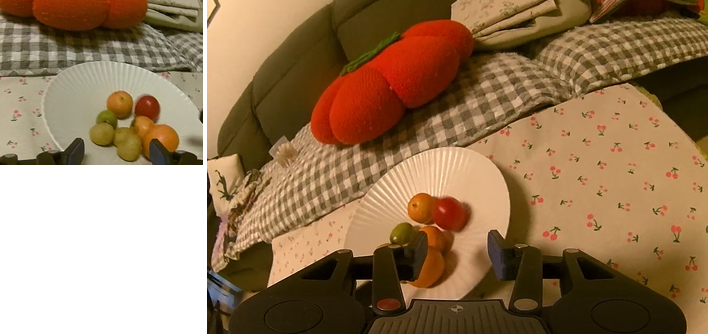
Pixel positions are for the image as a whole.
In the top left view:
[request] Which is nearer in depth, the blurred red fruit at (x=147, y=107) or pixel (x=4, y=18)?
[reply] blurred red fruit at (x=147, y=107)
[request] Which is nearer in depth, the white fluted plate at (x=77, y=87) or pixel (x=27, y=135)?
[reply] pixel (x=27, y=135)
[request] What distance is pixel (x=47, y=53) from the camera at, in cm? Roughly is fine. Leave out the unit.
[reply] 31
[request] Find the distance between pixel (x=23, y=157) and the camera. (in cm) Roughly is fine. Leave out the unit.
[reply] 19
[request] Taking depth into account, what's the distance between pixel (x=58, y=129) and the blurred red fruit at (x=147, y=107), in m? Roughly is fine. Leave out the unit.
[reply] 0.12
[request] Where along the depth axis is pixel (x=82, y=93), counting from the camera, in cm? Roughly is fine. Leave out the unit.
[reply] 27
